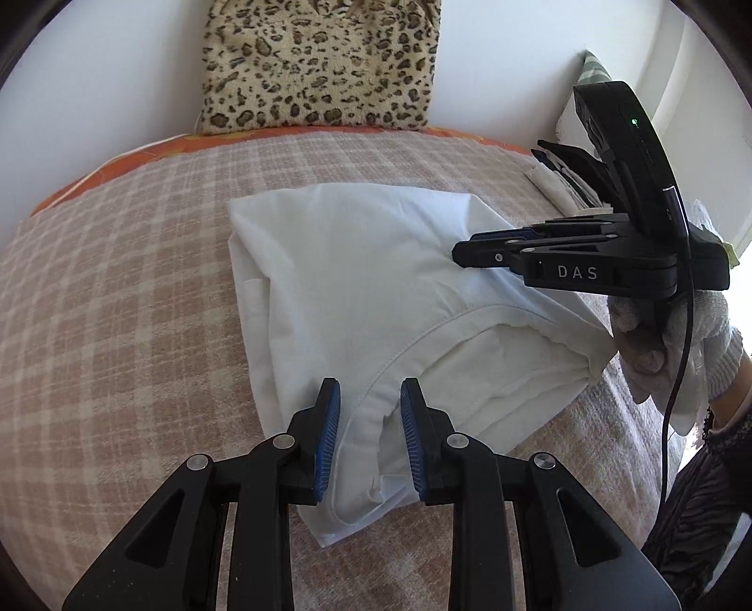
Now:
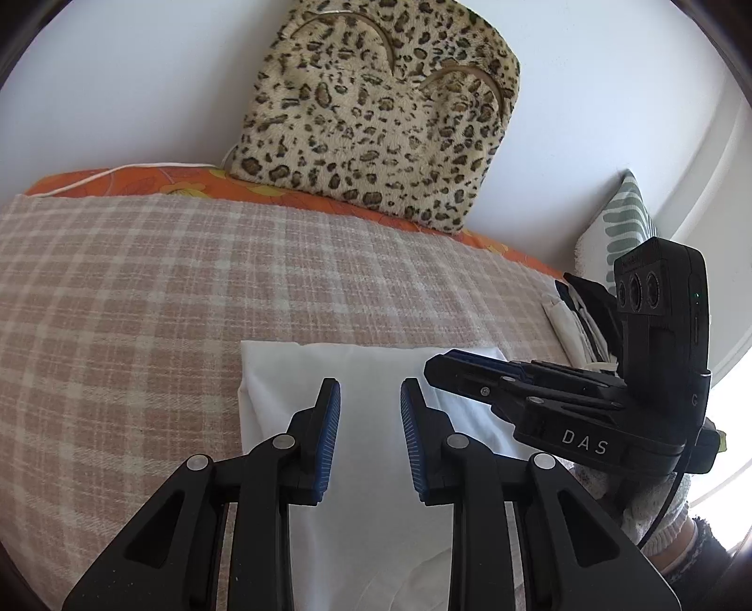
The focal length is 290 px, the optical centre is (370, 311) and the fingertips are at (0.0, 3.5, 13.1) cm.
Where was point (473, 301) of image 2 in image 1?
[446, 169]
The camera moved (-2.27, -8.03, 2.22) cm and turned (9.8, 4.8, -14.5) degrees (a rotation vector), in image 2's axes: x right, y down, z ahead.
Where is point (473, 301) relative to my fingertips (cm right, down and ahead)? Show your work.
In image 1: (446, 169)
Lens distortion: too large to triangulate
Depth by eye ≈ 32.6 cm
Right of the camera ≈ 12.1 cm
Down from the camera ≈ -1.1 cm
From the fingertips = (right, down, depth) − fingertips = (12.1, -1.1, 32.6) − (0.0, 3.5, 13.1) = (12.1, -4.6, 19.5) cm
If I closed now, would that point be between the fingertips? no
